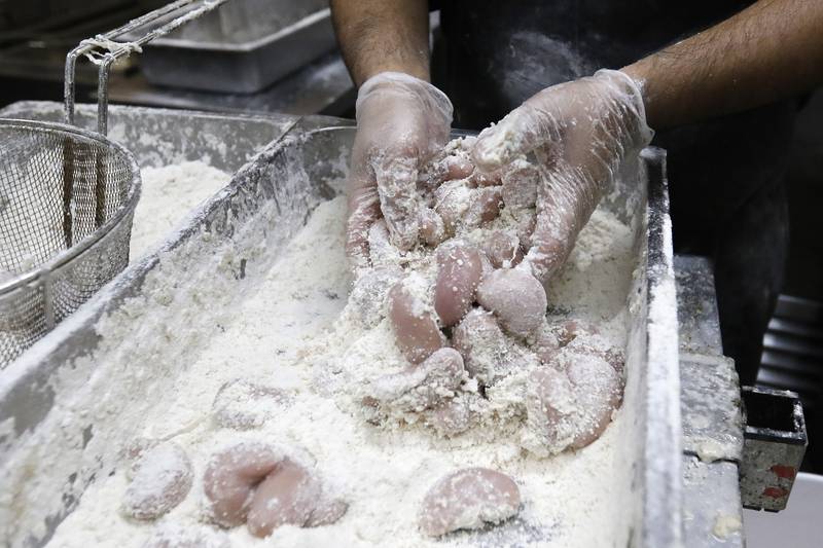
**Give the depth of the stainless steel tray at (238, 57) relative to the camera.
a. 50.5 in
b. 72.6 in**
a. 50.5 in

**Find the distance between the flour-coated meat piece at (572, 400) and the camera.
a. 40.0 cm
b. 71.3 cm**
b. 71.3 cm

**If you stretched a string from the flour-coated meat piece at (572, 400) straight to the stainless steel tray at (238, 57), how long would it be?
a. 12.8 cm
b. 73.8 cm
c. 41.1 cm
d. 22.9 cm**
b. 73.8 cm

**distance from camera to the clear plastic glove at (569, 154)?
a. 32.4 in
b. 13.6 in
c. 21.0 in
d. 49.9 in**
a. 32.4 in

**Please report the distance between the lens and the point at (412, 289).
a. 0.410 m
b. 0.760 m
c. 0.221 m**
b. 0.760 m

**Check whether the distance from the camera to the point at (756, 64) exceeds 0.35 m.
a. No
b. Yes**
b. Yes

